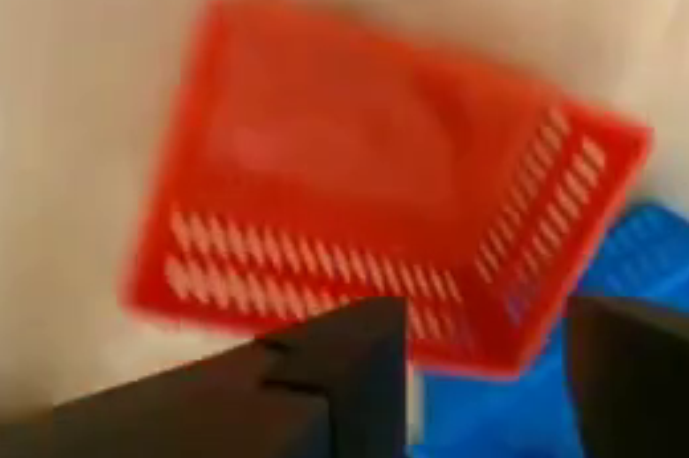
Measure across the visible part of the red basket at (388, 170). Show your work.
Physical size ≈ 15.6 cm
Edges: (166, 139), (586, 253)
Size in pixels = sqrt((586 - 166)^2 + (253 - 139)^2) = 435 px
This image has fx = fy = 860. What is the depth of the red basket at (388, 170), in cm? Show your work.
Depth = focal length * physical size / size in pixels = 860 * 15.6 / 435 = 30.8 cm
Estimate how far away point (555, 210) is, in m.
0.325
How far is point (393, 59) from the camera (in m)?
0.317
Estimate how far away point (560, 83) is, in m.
0.342
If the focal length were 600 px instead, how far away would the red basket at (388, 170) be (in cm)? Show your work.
Depth = focal length * physical size / size in pixels = 600 * 15.6 / 435 = 21.5 cm
